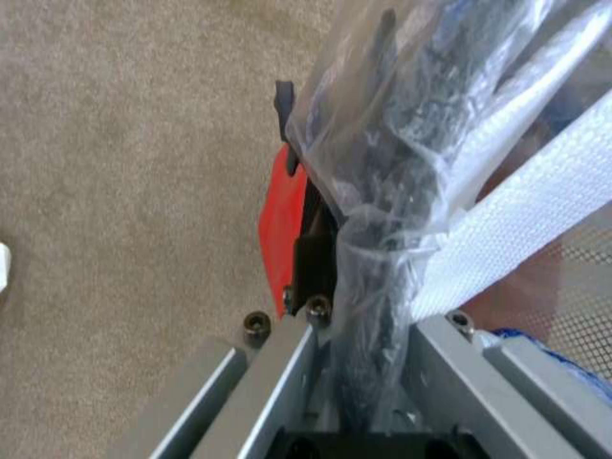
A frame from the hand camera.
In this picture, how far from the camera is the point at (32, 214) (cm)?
37.4
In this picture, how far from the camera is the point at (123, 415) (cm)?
37.1
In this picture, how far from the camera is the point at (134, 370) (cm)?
37.8
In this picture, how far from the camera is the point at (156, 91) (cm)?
42.8
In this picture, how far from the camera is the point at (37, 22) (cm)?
41.0
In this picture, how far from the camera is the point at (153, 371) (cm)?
38.4
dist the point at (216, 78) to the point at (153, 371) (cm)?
31.0
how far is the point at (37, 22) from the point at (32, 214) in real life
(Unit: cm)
19.7
